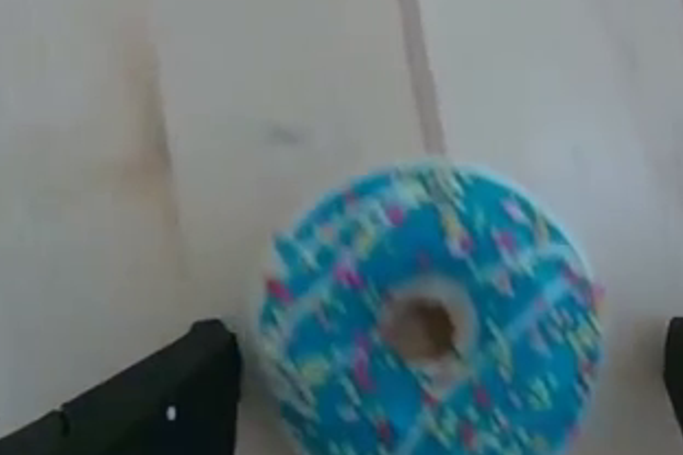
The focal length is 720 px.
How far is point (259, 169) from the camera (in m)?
0.11
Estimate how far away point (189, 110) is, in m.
0.11
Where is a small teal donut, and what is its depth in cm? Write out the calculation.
Location: (432, 429)
Endpoints: (280, 407), (584, 268)
Apparent size = sqrt((584 - 280)**2 + (407 - 268)**2) = 334 px
Actual size ~ 4.4 cm
Distance from the camera = focal length * actual size / apparent size = 720 * 4.4 / 334 = 9.5 cm
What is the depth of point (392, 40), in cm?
11.4
